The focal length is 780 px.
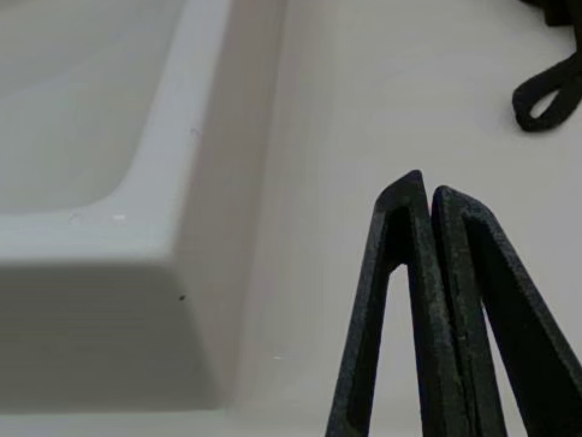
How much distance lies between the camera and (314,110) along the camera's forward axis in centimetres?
30.4

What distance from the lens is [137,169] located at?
203mm

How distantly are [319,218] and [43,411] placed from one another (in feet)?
0.340

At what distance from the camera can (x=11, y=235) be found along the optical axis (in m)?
0.185

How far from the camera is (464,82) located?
1.009ft

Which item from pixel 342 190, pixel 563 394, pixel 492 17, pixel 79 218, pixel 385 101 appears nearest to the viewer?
pixel 563 394

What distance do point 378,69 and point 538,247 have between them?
114mm

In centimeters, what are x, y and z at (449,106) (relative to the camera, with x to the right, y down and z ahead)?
(6.2, -4.3, 29.7)

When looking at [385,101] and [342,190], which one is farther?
[385,101]

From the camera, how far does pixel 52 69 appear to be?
1.271 ft

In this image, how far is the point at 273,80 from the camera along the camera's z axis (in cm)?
31.3

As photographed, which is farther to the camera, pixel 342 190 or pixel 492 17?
pixel 492 17

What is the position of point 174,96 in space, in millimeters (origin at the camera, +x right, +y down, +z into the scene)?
(-32, -34, 225)

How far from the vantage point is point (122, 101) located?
0.342 m

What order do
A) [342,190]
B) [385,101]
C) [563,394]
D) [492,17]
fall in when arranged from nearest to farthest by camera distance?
[563,394] → [342,190] → [385,101] → [492,17]

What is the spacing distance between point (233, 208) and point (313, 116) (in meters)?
0.079

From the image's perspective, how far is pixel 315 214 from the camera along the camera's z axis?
0.866ft

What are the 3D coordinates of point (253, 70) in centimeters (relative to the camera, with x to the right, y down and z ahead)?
(-1.2, -5.3, 28.1)

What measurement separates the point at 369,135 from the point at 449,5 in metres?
0.099

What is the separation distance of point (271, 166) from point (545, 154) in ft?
0.325

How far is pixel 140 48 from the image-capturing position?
0.363 meters

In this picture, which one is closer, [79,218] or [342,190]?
[79,218]
